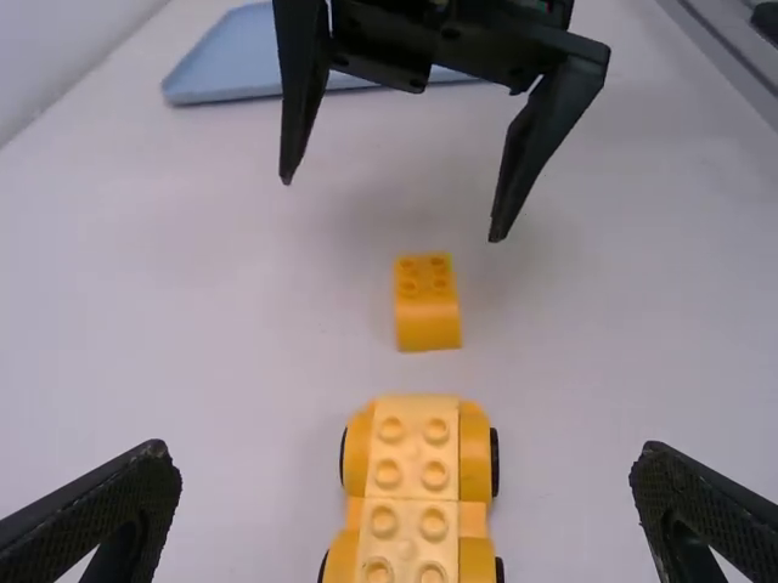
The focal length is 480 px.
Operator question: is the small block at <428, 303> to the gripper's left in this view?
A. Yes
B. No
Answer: B
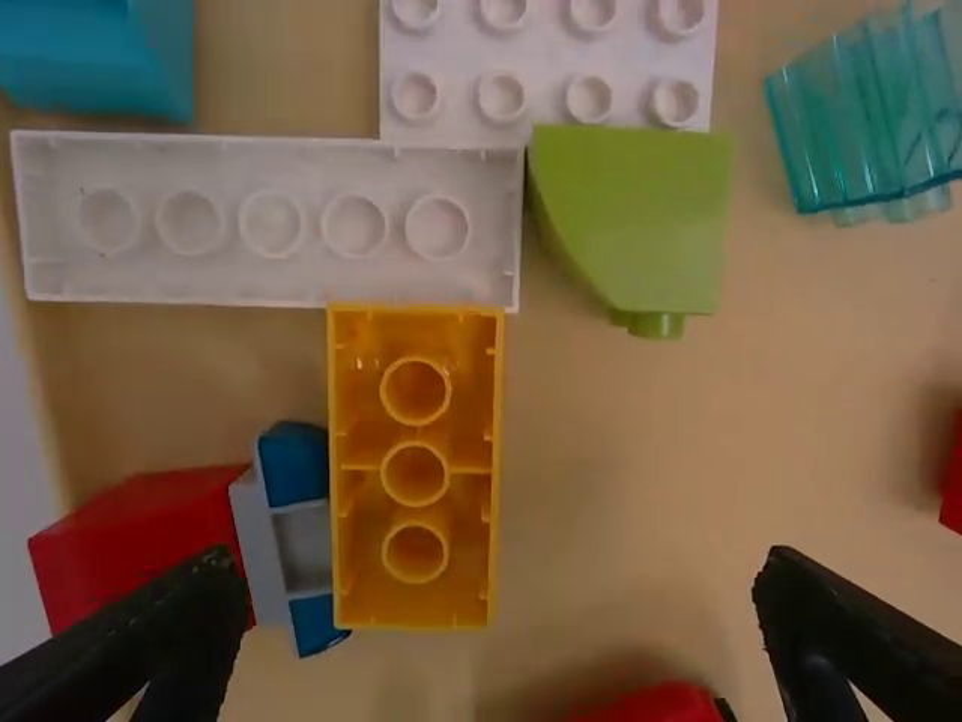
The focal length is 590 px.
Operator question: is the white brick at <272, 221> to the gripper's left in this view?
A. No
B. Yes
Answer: B
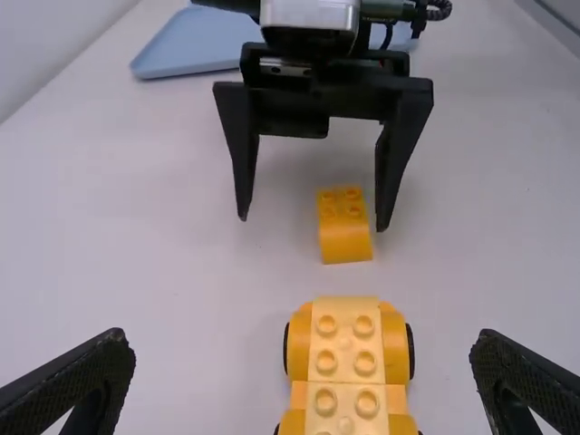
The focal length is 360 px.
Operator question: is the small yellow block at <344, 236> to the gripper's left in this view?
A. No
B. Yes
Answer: A
